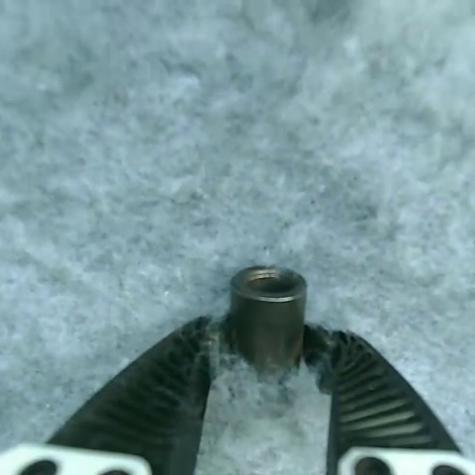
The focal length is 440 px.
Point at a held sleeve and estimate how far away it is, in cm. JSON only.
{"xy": [267, 312], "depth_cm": 10.0}
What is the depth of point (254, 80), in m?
0.090
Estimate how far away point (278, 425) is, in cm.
12.6
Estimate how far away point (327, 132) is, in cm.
9.2
